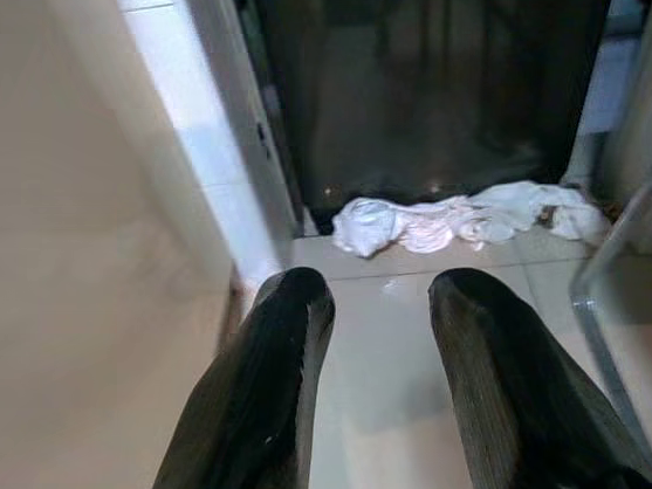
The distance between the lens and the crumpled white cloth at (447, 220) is 100.6 centimetres.
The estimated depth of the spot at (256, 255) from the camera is 86.3 centimetres.
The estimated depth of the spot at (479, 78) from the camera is 90.3 centimetres.
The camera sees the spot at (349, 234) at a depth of 101.0 centimetres.
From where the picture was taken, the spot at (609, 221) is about 93.0 centimetres away.
